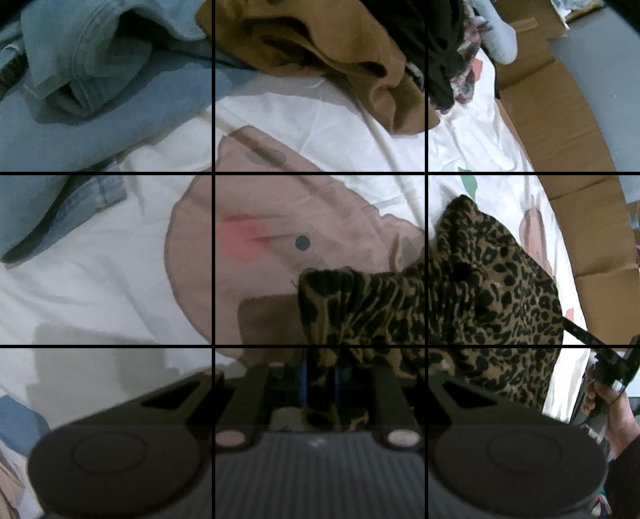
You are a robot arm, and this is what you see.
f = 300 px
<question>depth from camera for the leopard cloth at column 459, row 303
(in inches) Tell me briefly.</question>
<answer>Around 9.6 in.</answer>
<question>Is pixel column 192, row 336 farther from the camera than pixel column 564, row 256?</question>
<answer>No.</answer>
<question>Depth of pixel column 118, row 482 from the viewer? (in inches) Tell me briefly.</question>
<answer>It's roughly 1.6 in from the lens.</answer>
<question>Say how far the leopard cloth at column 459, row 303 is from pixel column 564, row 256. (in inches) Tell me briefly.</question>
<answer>My estimate is 17.5 in.</answer>
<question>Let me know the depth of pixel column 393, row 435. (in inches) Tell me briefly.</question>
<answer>Around 2.4 in.</answer>
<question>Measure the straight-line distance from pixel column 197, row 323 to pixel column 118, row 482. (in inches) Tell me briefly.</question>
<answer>Just about 5.1 in.</answer>
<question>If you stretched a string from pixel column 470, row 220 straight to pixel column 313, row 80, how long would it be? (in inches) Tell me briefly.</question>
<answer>About 7.9 in, straight-line.</answer>
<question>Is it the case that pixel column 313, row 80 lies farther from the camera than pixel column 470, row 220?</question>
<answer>No.</answer>
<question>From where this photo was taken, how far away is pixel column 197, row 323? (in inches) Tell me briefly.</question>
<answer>6.4 in from the camera.</answer>
